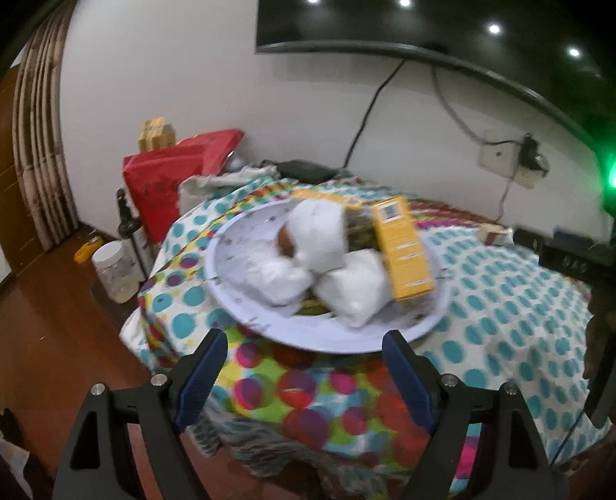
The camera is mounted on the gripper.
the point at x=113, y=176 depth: 91.1 centimeters.
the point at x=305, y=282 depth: 18.8 centimeters.
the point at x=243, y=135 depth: 56.4 centimeters.
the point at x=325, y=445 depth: 11.4 centimeters.
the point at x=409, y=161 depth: 45.7 centimeters.
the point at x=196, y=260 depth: 24.7 centimeters.
